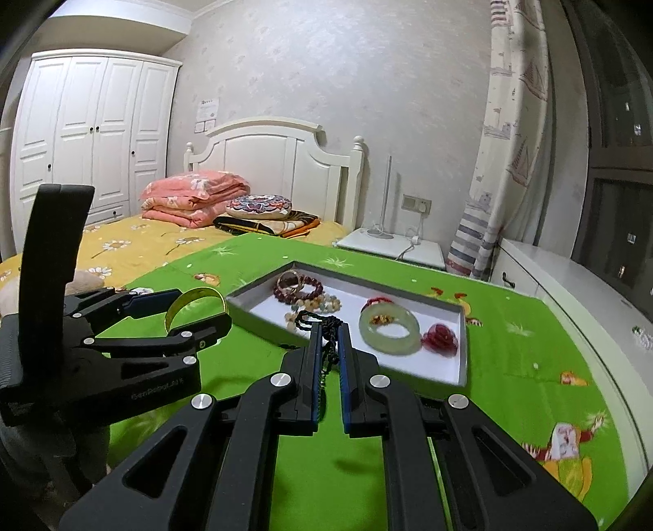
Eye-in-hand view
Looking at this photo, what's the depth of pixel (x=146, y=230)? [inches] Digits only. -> 47.1
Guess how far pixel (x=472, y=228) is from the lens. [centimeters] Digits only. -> 101.4
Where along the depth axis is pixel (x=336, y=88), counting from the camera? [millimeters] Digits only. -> 1279
